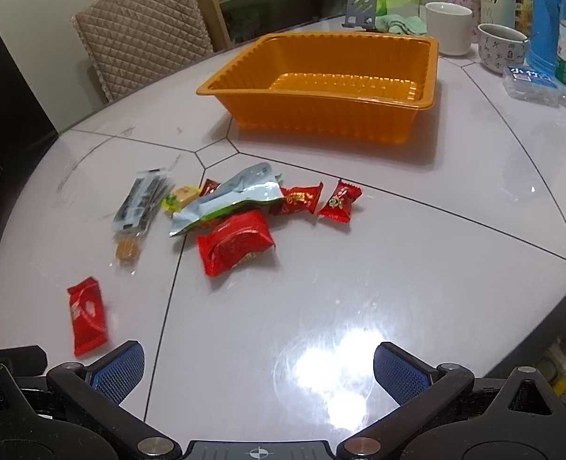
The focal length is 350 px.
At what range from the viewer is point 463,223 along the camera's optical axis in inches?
11.35

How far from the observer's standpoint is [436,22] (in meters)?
0.474

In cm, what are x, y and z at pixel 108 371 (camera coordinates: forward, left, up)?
(9.3, 5.4, -4.3)

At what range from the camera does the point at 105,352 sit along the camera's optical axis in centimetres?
26.7

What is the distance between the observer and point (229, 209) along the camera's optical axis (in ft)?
1.027

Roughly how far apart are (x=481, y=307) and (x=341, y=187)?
15.8 centimetres

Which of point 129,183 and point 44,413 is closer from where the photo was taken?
point 44,413

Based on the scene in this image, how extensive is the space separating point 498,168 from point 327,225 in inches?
8.04

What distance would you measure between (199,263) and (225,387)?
0.120 m

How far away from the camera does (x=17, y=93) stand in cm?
204.7

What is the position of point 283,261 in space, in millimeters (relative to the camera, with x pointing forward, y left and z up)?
(297, 0, -26)

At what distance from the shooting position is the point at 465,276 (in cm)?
25.5

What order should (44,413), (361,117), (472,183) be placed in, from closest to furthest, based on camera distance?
(44,413), (472,183), (361,117)

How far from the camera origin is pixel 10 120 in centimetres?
218.5

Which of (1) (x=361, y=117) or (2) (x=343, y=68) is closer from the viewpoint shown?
(1) (x=361, y=117)

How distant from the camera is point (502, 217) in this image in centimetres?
28.4

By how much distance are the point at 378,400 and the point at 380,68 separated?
44.2 centimetres

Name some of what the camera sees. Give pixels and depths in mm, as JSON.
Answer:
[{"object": "round table", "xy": [423, 255], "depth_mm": 276}, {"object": "orange tray", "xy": [321, 116], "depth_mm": 378}, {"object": "chair", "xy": [145, 36], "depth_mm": 1043}]
